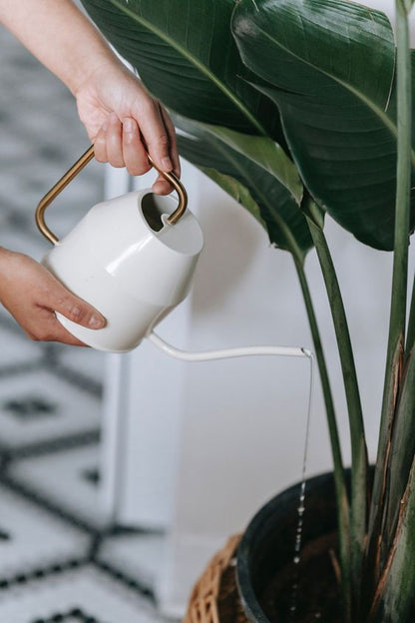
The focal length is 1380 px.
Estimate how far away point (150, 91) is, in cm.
124.5
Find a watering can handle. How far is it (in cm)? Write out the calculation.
Location: (75, 173)
Opposite edges: (41, 199), (183, 187)
Apparent size = √((183 − 41)² + (199 − 187)²) = 143 px
Real size ≈ 12.7 cm
Depth = focal length × real size ÷ apparent size = 1380 × 12.7 ÷ 143 = 122.6 cm
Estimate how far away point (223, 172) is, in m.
1.377
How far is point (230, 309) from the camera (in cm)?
168.8
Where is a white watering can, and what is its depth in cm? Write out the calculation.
Location: (134, 268)
Opposite edges: (48, 192), (309, 409)
Apparent size = √((309 − 48)² + (409 − 192)²) = 339 px
Real size ≈ 29.7 cm
Depth = focal length × real size ÷ apparent size = 1380 × 29.7 ÷ 339 = 120.9 cm
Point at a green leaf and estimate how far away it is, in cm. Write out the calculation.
Location: (252, 180)
Opposite edges: (178, 117), (311, 246)
Apparent size = √((311 − 178)² + (246 − 117)²) = 185 px
Real size ≈ 18.3 cm
Depth = focal length × real size ÷ apparent size = 1380 × 18.3 ÷ 185 = 136.5 cm
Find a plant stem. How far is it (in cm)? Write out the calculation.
Location: (352, 409)
Opposite edges: (310, 215), (355, 613)
Apparent size = √((355 − 310)² + (613 − 215)²) = 401 px
Real size ≈ 37.0 cm
Depth = focal length × real size ÷ apparent size = 1380 × 37.0 ÷ 401 = 127.3 cm
